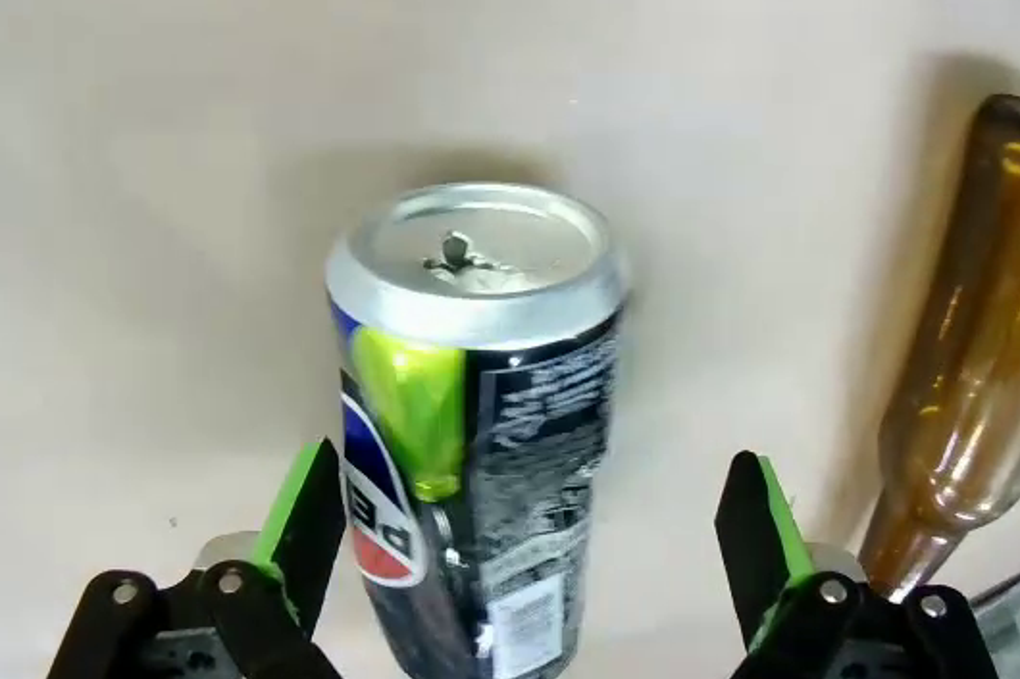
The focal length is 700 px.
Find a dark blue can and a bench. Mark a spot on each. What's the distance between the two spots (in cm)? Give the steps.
Dark blue can: at (485, 406), depth: about 10.7 cm
Bench: at (102, 174), depth: about 12.4 cm
Gap across the image: about 8.7 cm
Depth gap = 12.4 - 10.7 = 1.7 cm
Straight-line distance = sqrt(gap across the image^2 + depth gap^2) = sqrt(8.7^2 + 1.7^2) = 8.9 cm
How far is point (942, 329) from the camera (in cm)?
15.9
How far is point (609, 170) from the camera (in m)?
0.141
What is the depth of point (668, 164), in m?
0.143
